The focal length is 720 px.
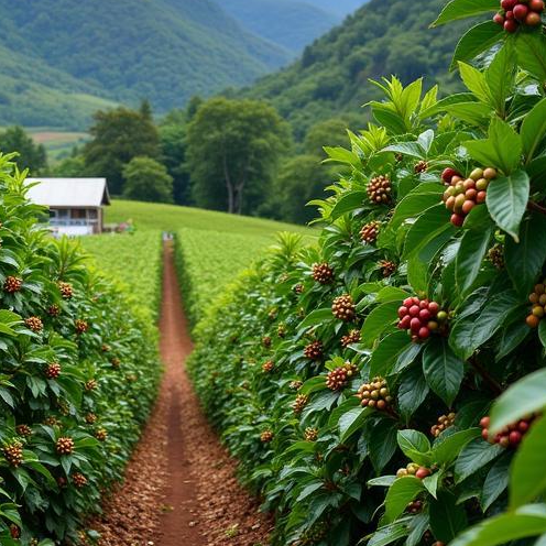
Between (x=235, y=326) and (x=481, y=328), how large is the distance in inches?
330

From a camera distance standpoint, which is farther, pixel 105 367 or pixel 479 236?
pixel 105 367

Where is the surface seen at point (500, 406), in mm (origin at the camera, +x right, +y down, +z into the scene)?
(365, 219, 1239)

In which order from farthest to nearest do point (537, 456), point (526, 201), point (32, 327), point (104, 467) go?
point (104, 467) > point (32, 327) > point (526, 201) > point (537, 456)

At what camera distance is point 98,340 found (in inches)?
305

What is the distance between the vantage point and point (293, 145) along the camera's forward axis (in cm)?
7947

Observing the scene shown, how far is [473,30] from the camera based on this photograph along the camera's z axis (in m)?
2.57

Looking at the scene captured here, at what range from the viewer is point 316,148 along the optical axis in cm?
7363

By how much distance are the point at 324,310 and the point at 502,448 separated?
194cm

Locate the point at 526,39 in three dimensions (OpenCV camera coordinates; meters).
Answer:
(0.79, -0.74, 2.43)

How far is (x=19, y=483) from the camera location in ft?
13.7

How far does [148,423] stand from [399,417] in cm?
925

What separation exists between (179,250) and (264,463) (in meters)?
26.1

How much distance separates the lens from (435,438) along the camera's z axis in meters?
2.96

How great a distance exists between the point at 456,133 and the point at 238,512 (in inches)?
214

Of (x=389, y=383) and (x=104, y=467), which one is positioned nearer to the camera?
(x=389, y=383)

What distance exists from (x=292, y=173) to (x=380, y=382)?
65.4 metres

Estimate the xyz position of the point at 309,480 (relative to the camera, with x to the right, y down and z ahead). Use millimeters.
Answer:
(205, 1219, 4284)

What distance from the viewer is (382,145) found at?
4.42 meters

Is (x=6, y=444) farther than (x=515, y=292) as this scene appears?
Yes

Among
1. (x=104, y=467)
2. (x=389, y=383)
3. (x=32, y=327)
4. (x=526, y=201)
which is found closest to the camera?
(x=526, y=201)

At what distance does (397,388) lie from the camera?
9.86 ft

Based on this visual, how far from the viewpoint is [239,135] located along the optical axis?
7351 centimetres
